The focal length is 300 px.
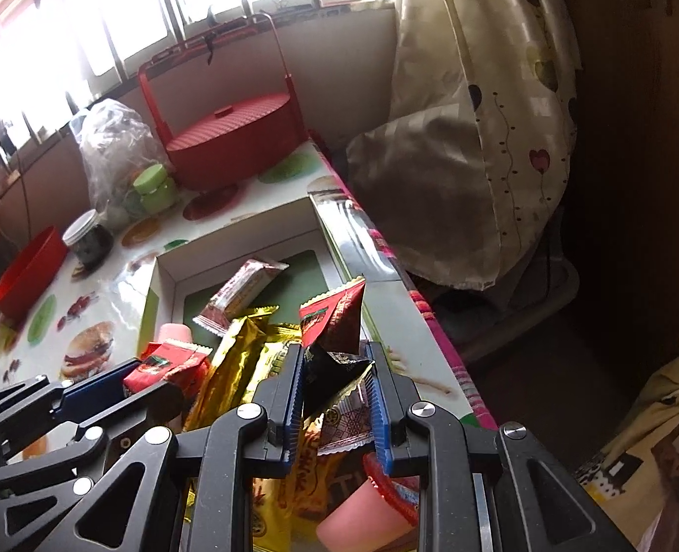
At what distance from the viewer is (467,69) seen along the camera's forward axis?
366 mm

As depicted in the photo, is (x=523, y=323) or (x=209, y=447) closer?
(x=209, y=447)

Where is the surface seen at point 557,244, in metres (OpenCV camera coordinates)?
(0.444, -0.063, 0.498)

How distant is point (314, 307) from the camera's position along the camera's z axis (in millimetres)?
138

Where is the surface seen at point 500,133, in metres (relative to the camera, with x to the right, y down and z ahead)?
(0.258, -0.227, 0.397)

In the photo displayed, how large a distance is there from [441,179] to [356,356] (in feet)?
1.473

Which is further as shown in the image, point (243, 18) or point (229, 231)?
point (243, 18)

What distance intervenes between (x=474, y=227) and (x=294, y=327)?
396 millimetres

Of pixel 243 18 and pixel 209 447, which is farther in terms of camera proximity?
pixel 243 18

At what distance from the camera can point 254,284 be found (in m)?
0.215

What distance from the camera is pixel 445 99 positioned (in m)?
0.485

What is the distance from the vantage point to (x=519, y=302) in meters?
0.516

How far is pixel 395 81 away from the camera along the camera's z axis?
0.525m

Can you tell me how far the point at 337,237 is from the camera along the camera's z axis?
0.850 ft

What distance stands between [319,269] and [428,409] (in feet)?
0.527

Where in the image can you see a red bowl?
[29, 273]

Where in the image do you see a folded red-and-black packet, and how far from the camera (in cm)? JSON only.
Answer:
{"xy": [333, 328], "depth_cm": 12.1}

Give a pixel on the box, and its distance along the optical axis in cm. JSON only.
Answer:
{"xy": [234, 244], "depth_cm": 24.8}

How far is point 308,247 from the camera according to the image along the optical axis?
0.250 metres

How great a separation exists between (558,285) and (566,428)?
0.343 meters
